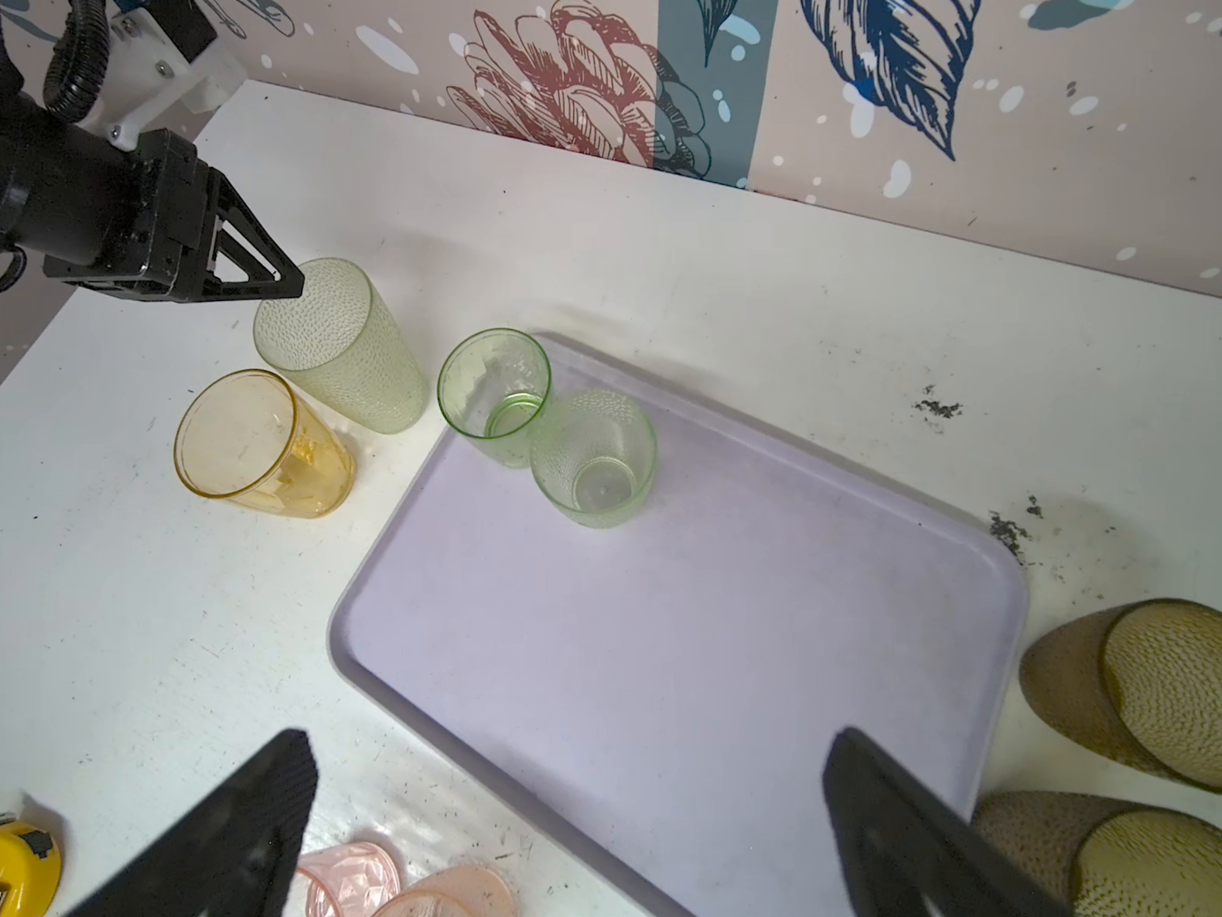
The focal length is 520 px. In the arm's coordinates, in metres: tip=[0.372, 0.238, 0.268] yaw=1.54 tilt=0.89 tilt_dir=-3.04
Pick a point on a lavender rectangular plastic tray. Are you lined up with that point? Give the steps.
Lavender rectangular plastic tray: pixel (642, 672)
Going straight down, the gripper lands at: (633, 712)
Gap right in the picture ~ 0.007 m
Gap up in the picture ~ 0.022 m
Picture right, in the arm's axes = (cos(yaw), sin(yaw)) = (cos(1.54), sin(1.54)) = (0.031, 1.000)
Picture up, in the arm's axes = (-sin(yaw), cos(yaw)) = (-1.000, 0.031)
Move = gap right * picture right + gap up * picture up = 0.007 * (0.031, 1.000) + 0.022 * (-1.000, 0.031) = (-0.022, 0.008) m
New position = tip + move = (0.372, 0.238) + (-0.022, 0.008) = (0.350, 0.246) m
Distance to move = sqrt((-0.022)**2 + 0.008**2) = 0.023 m
Lined up (within 0.02 m)? 0.023 >= 0.02, so no
